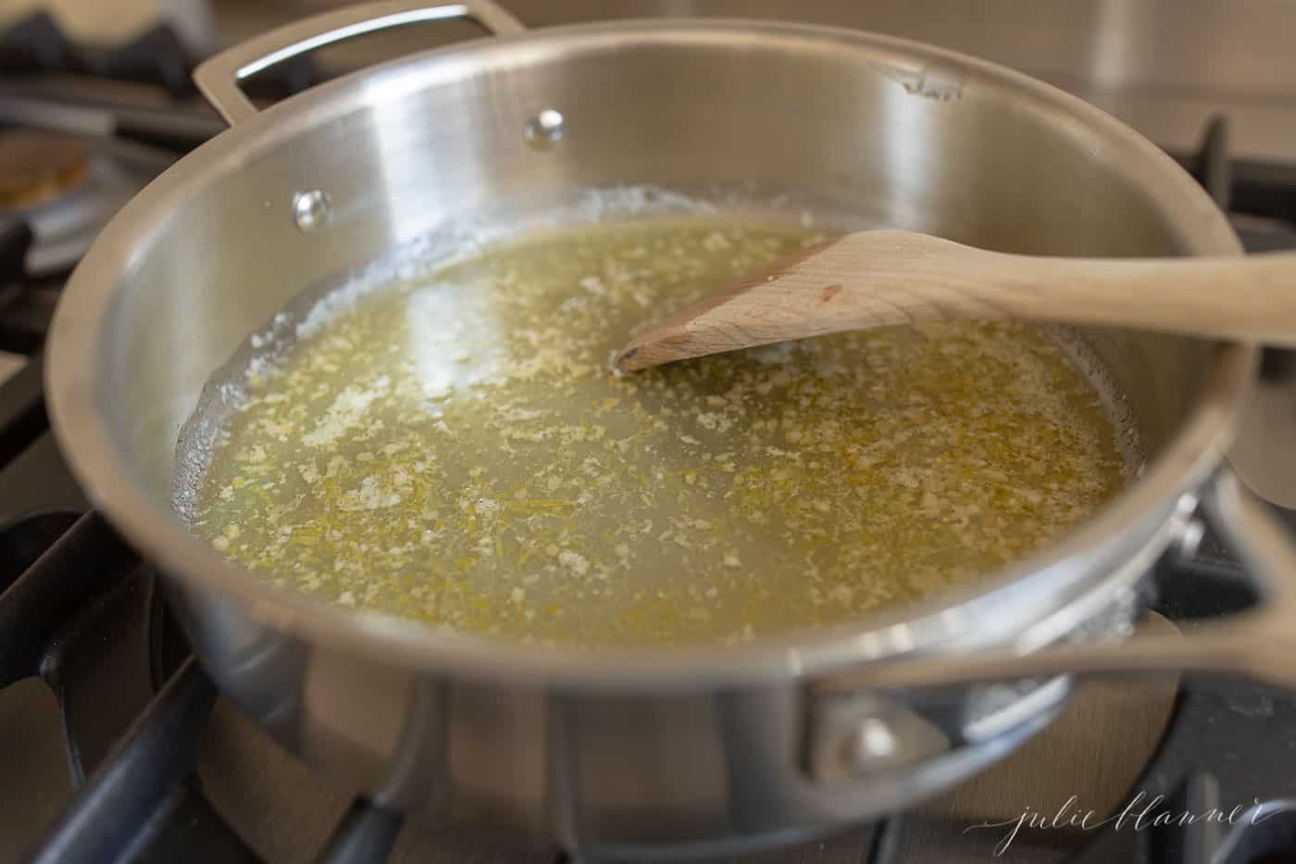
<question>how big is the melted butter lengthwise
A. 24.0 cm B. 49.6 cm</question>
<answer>A</answer>
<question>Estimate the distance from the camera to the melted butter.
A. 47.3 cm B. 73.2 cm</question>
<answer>A</answer>
